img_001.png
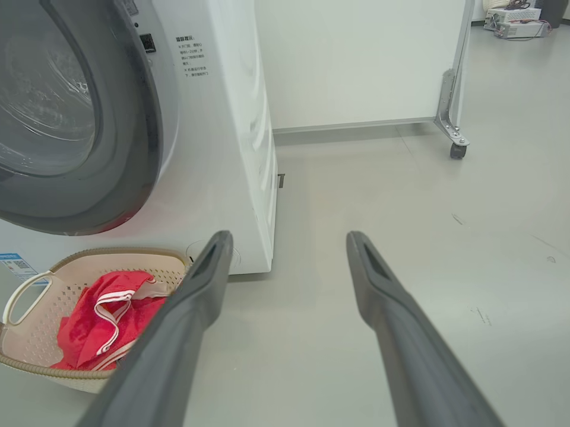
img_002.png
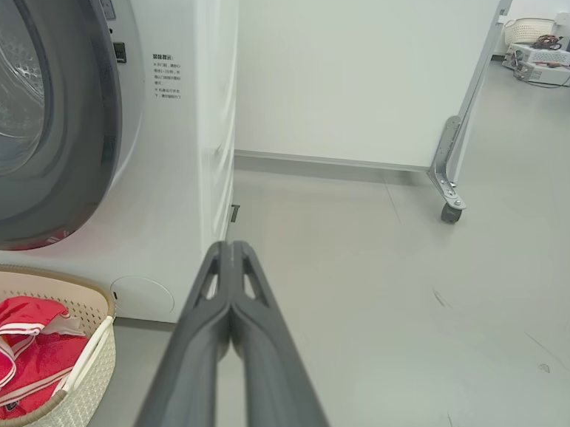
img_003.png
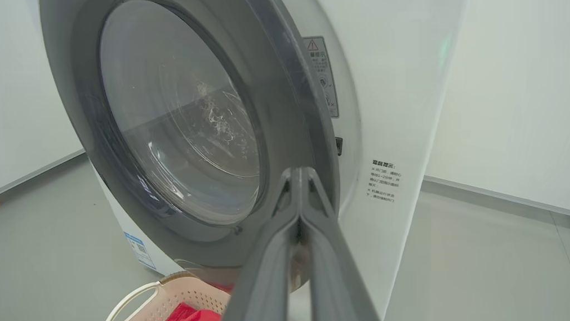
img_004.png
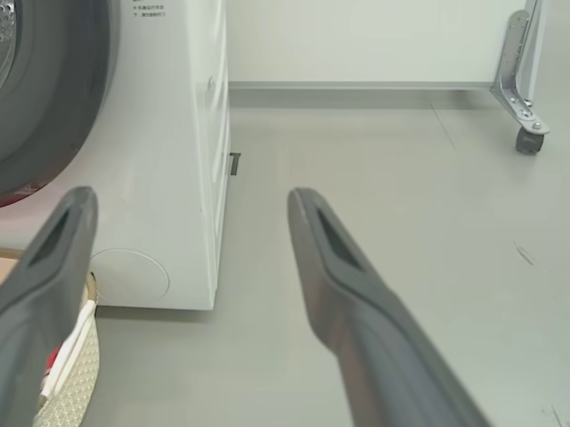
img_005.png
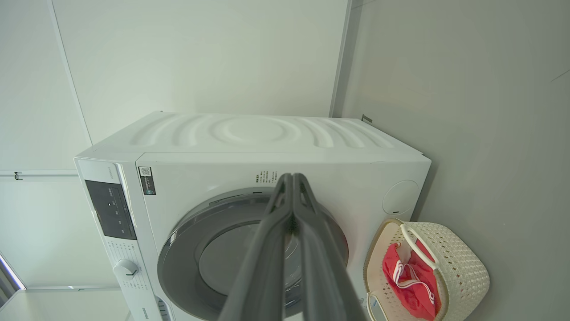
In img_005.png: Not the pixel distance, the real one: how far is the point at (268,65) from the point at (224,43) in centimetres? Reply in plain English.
Going straight from the point at (268,65) to the point at (224,43) covers 16.5 cm.

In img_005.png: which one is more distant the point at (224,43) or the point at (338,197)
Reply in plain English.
Given the point at (224,43) and the point at (338,197), the farther one from the lens is the point at (224,43).

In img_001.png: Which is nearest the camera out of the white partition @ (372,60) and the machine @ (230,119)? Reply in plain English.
For the white partition @ (372,60) versus the machine @ (230,119), closer to the camera is the machine.

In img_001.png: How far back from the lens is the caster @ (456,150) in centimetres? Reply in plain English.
The caster @ (456,150) appears at a camera distance of 86.1 cm.

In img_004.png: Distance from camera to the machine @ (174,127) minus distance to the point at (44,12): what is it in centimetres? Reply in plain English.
Relative to the camera, the machine @ (174,127) is deeper than the point at (44,12) by 11.2 cm.

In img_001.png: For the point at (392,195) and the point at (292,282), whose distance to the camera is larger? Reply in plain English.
Of the point at (392,195) and the point at (292,282), the more remote from the camera is the point at (392,195).

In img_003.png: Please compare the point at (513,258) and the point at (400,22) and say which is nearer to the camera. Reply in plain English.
In the comparison between the point at (513,258) and the point at (400,22), the closer to the camera is the point at (400,22).

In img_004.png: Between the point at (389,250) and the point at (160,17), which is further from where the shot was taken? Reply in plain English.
Of the point at (160,17) and the point at (389,250), the one sitting further away is the point at (389,250).

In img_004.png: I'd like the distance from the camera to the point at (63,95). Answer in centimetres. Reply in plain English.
The camera sees the point at (63,95) at a depth of 36.0 cm.

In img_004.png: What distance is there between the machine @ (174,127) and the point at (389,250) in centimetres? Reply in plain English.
The machine @ (174,127) and the point at (389,250) sit about 42.9 cm from each other.

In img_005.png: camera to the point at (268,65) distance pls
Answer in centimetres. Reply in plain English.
The photo places the point at (268,65) at a depth of 79.3 cm.

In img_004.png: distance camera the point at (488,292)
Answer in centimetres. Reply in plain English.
The photo places the point at (488,292) at a depth of 71.8 cm.

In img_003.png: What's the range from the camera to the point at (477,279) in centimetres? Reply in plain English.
The photo places the point at (477,279) at a depth of 62.1 cm.

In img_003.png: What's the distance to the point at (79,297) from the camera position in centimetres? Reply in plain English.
The photo places the point at (79,297) at a depth of 60.2 cm.

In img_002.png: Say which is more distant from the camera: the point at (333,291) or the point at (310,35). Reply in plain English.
For the point at (333,291) versus the point at (310,35), the deeper object is the point at (310,35).

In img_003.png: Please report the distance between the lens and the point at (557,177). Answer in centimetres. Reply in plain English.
From the lens, the point at (557,177) is about 67.0 cm away.

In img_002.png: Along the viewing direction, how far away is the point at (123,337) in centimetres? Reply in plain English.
The scene depth at the point at (123,337) is 55.0 cm.

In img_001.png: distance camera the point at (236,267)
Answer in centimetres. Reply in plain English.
The distance from the camera to the point at (236,267) is 55.8 cm.

